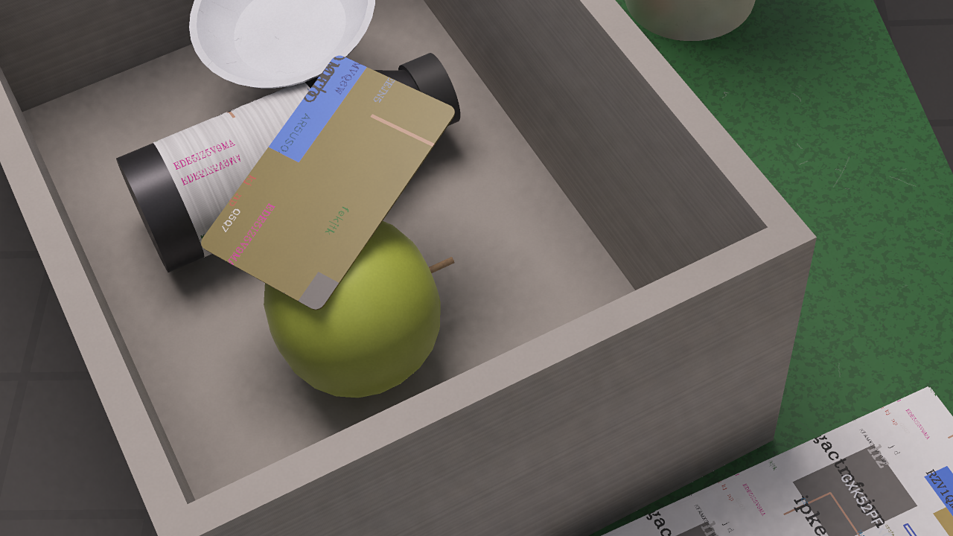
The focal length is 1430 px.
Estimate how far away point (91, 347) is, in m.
0.405
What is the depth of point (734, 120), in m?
0.596
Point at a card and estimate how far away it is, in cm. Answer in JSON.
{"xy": [327, 181], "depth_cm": 49.5}
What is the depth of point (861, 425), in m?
0.489
